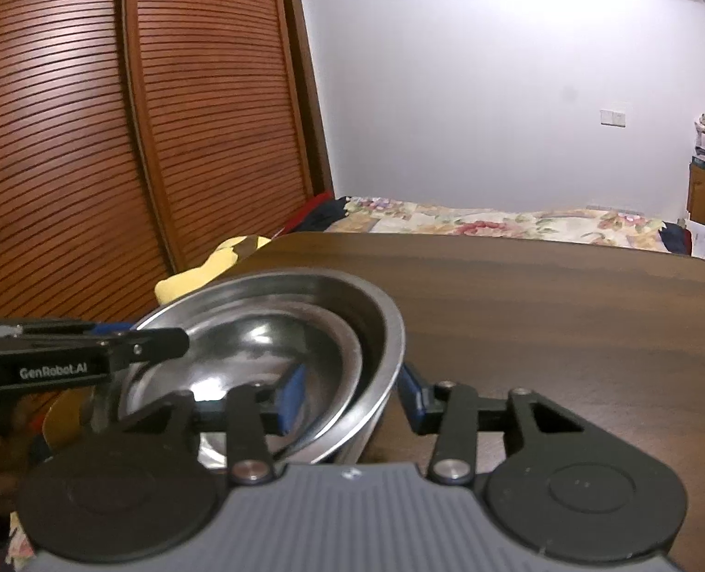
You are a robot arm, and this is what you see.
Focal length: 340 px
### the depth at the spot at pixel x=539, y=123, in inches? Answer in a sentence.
The distance from the camera to the spot at pixel x=539, y=123 is 63.9 in.

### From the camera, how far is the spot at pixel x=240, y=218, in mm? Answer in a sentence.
Relative to the camera, the spot at pixel x=240, y=218 sits at a depth of 1079 mm.

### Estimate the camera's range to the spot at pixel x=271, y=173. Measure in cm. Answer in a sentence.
The camera is separated from the spot at pixel x=271, y=173 by 118.7 cm.

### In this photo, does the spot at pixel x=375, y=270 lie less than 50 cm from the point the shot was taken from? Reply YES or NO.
YES

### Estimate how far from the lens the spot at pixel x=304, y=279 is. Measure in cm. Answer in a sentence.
The spot at pixel x=304, y=279 is at a depth of 20.1 cm.

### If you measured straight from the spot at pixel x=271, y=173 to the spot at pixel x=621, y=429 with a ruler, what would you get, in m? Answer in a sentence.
A string stretched from the spot at pixel x=271, y=173 to the spot at pixel x=621, y=429 would measure 1.245 m.

